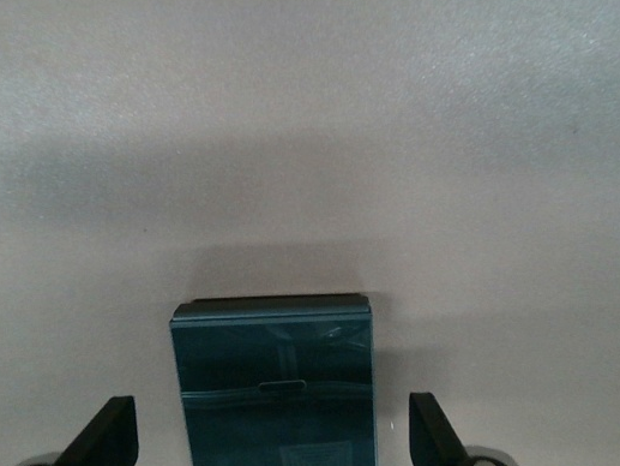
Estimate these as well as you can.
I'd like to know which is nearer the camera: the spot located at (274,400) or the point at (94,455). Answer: point at (94,455)
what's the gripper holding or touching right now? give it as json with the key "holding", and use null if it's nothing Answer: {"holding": null}
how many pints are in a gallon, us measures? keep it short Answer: 8 pints
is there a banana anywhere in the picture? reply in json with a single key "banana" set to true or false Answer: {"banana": false}
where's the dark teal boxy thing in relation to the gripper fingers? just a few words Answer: between the two fingers
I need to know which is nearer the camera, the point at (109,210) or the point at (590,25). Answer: point at (590,25)
